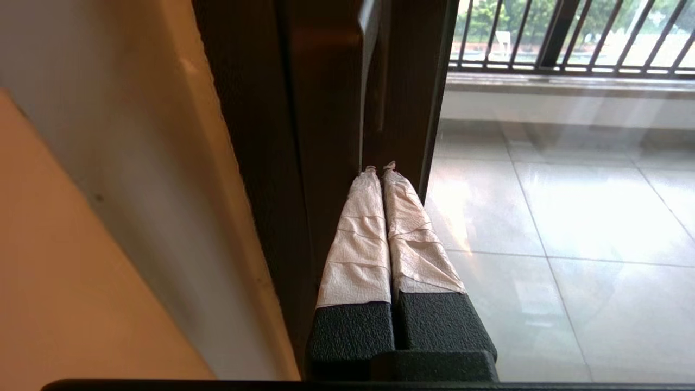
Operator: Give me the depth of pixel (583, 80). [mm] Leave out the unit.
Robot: 1798
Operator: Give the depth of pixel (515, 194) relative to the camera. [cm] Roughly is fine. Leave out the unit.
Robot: 165
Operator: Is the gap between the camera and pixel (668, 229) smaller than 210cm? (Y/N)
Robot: Y
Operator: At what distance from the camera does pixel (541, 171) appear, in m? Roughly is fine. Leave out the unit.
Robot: 1.75
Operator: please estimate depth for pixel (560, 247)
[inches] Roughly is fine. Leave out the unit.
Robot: 56
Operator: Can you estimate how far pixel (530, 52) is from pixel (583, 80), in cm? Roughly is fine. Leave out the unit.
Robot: 31
